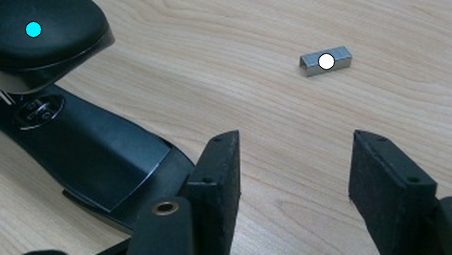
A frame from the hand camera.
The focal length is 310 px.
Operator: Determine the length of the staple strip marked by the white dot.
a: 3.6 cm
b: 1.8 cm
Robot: a
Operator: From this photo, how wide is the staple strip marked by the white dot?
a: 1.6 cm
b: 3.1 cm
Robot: a
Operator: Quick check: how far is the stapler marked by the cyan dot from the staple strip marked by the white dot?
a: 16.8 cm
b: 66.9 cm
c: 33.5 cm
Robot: a
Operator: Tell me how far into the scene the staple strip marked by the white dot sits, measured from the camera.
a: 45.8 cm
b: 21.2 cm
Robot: b
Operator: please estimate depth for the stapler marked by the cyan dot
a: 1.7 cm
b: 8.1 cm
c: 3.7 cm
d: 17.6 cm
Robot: b
